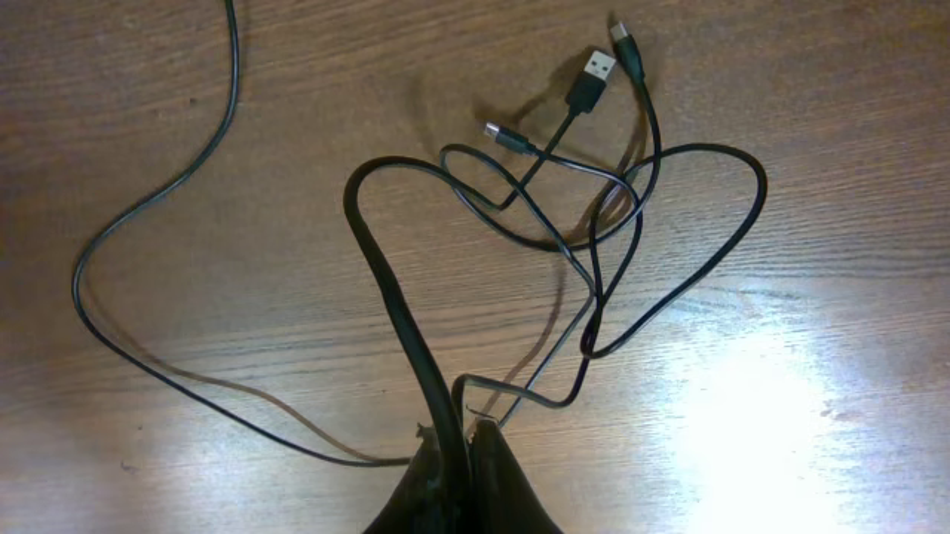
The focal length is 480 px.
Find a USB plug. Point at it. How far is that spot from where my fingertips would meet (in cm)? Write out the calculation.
Where the fingertips would meet: at (469, 442), depth ≈ 9.5 cm
USB plug: at (588, 86), depth ≈ 23.9 cm
Ahead = object depth - fingertip depth = 23.9 - 9.5 = 14.4 cm
Right of the fingertips ≈ 5.9 cm
Down from the fingertips ≈ -12.4 cm
Straight-line distance = √(ahead² + right² + down²) = √(14.4² + 5.9² + (-12.4)²) = 19.9 cm
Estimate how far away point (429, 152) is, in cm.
26.5
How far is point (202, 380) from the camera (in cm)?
33.6
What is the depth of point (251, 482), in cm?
36.7
